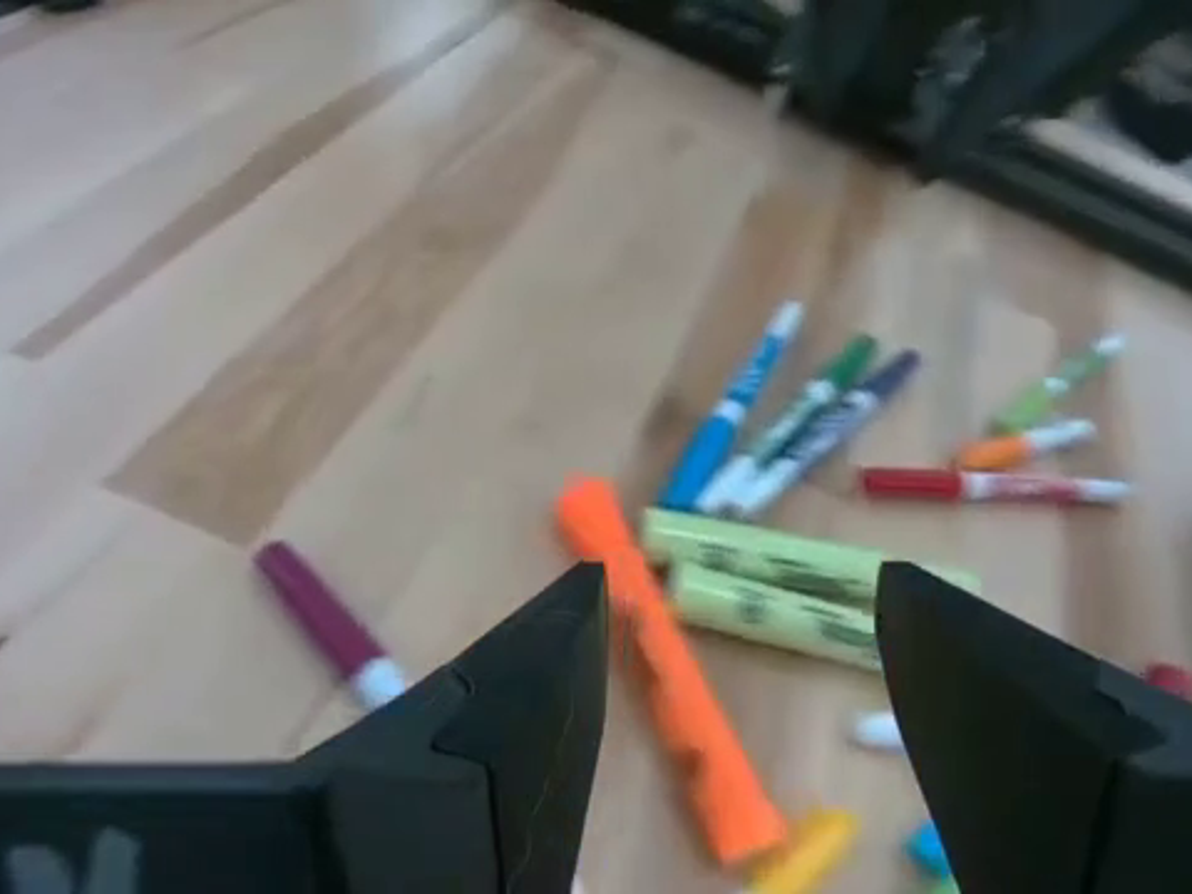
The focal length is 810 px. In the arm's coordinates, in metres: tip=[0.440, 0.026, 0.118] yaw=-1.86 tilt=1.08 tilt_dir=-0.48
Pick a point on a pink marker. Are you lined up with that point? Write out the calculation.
Pink marker: pixel (311, 604)
Spot straight below the gripper: (536, 834)
Error right in the image ≈ -0.068 m
Error up in the image ≈ 0.050 m
Image right, in the arm's axes = (cos(yaw), sin(yaw)) = (cos(-1.86), sin(-1.86)) = (-0.285, -0.958)
Image up, in the arm's axes = (-sin(yaw), cos(yaw)) = (0.958, -0.285)
Move = error right × image right + error up × image up = -0.068 × (-0.285, -0.958) + 0.050 × (0.958, -0.285) = (0.067, 0.051) m
Target = tip + move = (0.440, 0.026) + (0.067, 0.051) = (0.507, 0.077) m
Distance to move = √(0.067² + 0.051²) = 0.084 m
Lined up (within 0.02 m)? 0.084 ≥ 0.02, so no
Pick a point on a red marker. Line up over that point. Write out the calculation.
Red marker: pixel (947, 485)
Spot straight below the gripper: (536, 834)
Error right in the image ≈ 0.146 m
Error up in the image ≈ 0.136 m
Image right, in the arm's axes = (cos(yaw), sin(yaw)) = (cos(-1.86), sin(-1.86)) = (-0.285, -0.958)
Image up, in the arm's axes = (-sin(yaw), cos(yaw)) = (0.958, -0.285)
Move = error right × image right + error up × image up = 0.146 × (-0.285, -0.958) + 0.136 × (0.958, -0.285) = (0.089, -0.179) m
Target = tip + move = (0.440, 0.026) + (0.089, -0.179) = (0.529, -0.153) m
Distance to move = √(0.089² + (-0.179)²) = 0.200 m
Already lined up (within 0.02 m)? 0.200 ≥ 0.02, so no
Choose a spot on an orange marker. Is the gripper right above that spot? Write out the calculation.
Orange marker: pixel (738, 815)
Spot straight below the gripper: (536, 834)
Error right in the image ≈ 0.049 m
Error up in the image ≈ 0.005 m
Image right, in the arm's axes = (cos(yaw), sin(yaw)) = (cos(-1.86), sin(-1.86)) = (-0.285, -0.958)
Image up, in the arm's axes = (-sin(yaw), cos(yaw)) = (0.958, -0.285)
Move = error right × image right + error up × image up = 0.049 × (-0.285, -0.958) + 0.005 × (0.958, -0.285) = (-0.009, -0.048) m
Target = tip + move = (0.440, 0.026) + (-0.009, -0.048) = (0.431, -0.022) m
Distance to move = √((-0.009)² + (-0.048)²) = 0.049 m
Lined up (within 0.02 m)? 0.049 ≥ 0.02, so no
